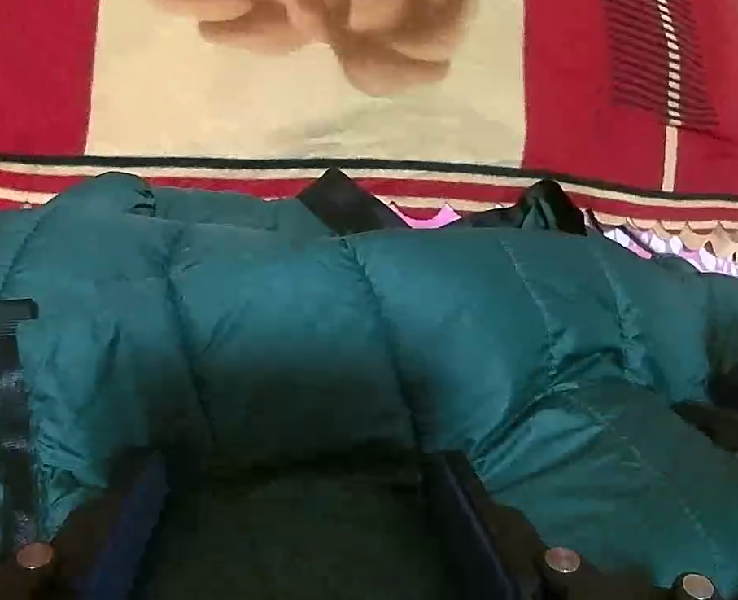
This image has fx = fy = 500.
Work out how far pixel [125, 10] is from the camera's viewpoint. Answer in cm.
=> Depth: 24.0cm.
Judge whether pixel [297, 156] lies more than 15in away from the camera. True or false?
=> false
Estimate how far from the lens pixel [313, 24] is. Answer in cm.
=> It's about 26.4cm away.
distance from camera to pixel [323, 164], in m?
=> Around 0.286m.
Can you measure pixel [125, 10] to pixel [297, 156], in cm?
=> I get 14.3cm.
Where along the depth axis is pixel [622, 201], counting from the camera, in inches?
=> That's 13.1in.
